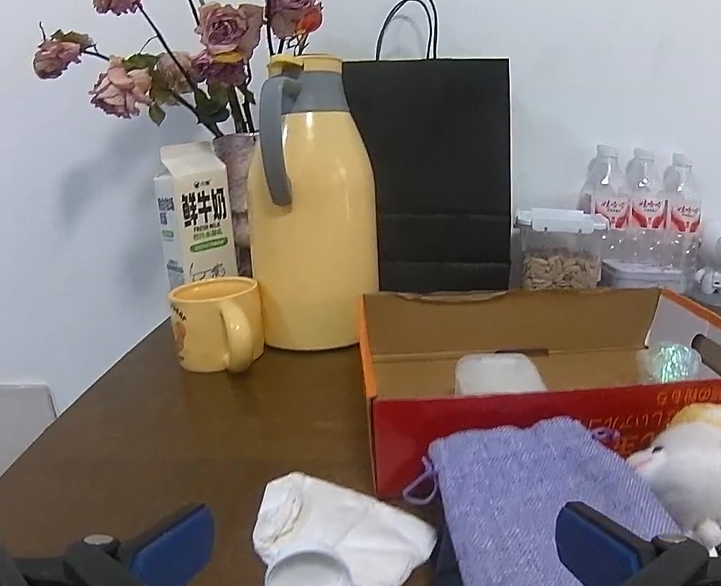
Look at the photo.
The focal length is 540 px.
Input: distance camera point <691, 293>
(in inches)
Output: 28.9
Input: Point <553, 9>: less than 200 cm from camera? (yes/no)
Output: yes
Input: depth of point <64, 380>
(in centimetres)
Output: 89.5
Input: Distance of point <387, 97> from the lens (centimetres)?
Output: 64.2
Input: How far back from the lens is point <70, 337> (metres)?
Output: 0.872
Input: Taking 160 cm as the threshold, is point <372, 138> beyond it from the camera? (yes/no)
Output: no
